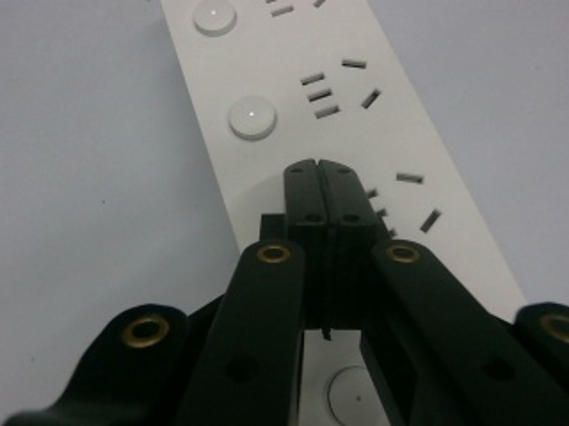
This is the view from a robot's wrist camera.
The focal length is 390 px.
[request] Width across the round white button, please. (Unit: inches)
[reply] ~0.6 in
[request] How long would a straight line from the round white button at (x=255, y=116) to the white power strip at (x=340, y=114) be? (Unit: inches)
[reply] ~1.1 in
